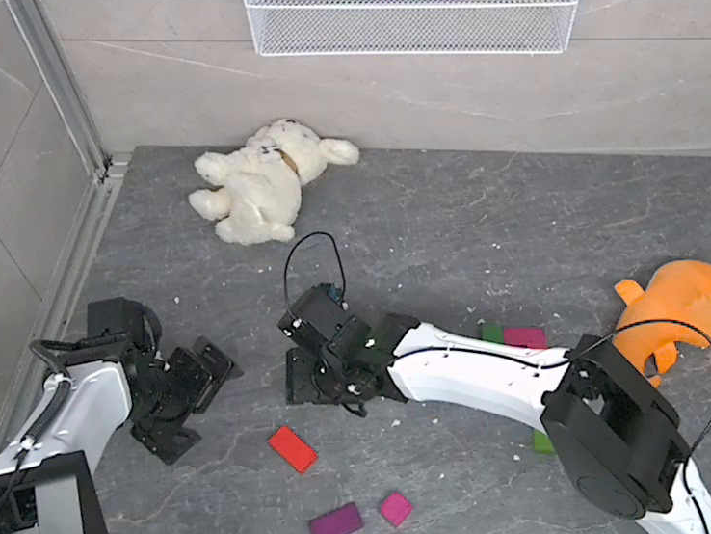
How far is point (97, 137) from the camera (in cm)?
122.9
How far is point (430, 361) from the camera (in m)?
0.656
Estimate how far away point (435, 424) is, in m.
0.924
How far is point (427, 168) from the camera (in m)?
1.225
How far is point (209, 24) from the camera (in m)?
1.067
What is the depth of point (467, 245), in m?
1.115
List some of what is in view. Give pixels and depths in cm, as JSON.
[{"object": "red rectangular block", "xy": [301, 455], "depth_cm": 89.6}, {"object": "purple rectangular block", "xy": [334, 523], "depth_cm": 84.3}, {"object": "pink cube block", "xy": [396, 508], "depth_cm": 85.1}, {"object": "white plush dog", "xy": [252, 194], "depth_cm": 104.6}]
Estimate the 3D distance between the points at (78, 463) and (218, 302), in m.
0.596
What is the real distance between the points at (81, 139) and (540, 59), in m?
0.794
